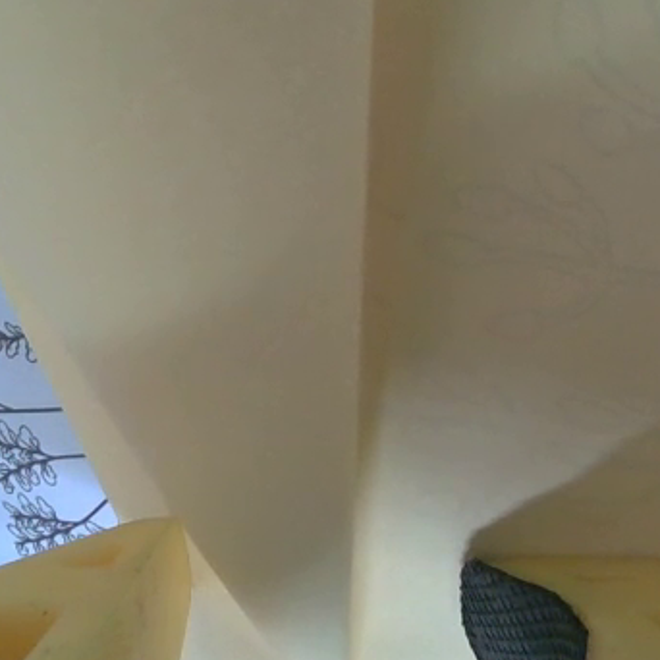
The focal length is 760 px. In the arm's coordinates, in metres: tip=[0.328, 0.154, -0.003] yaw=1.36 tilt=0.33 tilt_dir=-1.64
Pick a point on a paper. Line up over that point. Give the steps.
Paper: pixel (651, 78)
Where the gripper would land: (360, 547)
Gap right in the image ≈ 0.024 m
Gap up in the image ≈ 0.060 m
Image right, in the arm's axes = (cos(yaw), sin(yaw)) = (cos(1.36), sin(1.36)) = (0.209, 0.978)
Image up, in the arm's axes = (-sin(yaw), cos(yaw)) = (-0.978, 0.209)
Move = gap right × image right + gap up × image up = 0.024 × (0.209, 0.978) + 0.060 × (-0.978, 0.209) = (-0.054, 0.036) m
New position = tip + move = (0.328, 0.154) + (-0.054, 0.036) = (0.274, 0.190) m
Distance to move = √((-0.054)² + 0.036²) = 0.065 m
Lined up before moving (within 0.02 m)? 0.065 ≥ 0.02, so no
